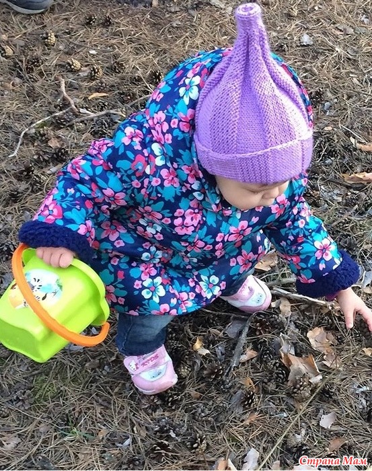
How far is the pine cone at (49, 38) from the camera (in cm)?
326.2
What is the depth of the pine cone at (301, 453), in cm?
197.8
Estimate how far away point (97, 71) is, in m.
3.123
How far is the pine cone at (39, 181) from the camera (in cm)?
263.5
